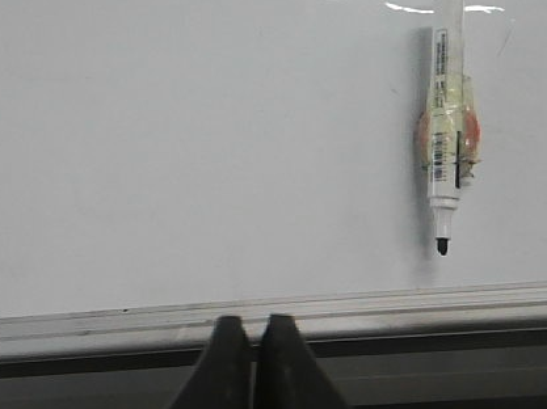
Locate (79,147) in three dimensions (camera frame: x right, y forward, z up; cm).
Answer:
(-10.2, 33.7, 3.0)

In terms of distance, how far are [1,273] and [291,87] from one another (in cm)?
17.5

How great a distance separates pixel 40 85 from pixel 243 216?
0.438 feet

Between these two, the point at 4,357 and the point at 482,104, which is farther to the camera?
the point at 482,104

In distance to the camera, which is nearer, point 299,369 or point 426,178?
point 299,369

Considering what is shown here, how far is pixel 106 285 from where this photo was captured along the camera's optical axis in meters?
0.319

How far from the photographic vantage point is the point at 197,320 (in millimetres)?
313

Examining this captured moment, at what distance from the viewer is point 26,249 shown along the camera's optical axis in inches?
12.80

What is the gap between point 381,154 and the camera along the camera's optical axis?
331mm

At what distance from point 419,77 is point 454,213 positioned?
73 millimetres

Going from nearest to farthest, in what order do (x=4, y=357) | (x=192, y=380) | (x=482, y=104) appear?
(x=192, y=380) → (x=4, y=357) → (x=482, y=104)

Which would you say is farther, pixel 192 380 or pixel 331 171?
pixel 331 171

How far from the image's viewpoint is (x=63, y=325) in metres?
0.314

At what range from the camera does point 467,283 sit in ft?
1.041

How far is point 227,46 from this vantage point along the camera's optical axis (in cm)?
34.7

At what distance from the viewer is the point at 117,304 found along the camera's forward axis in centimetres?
31.7

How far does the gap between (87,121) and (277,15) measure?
118mm

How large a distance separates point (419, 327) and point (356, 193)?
0.232 feet

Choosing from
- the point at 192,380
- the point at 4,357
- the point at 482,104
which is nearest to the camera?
the point at 192,380

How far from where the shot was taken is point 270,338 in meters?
0.103

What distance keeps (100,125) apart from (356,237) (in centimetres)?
14.6

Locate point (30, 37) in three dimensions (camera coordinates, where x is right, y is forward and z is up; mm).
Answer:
(-134, 352, 93)

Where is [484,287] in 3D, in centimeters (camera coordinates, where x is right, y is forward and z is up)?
(10.1, 31.7, -4.0)
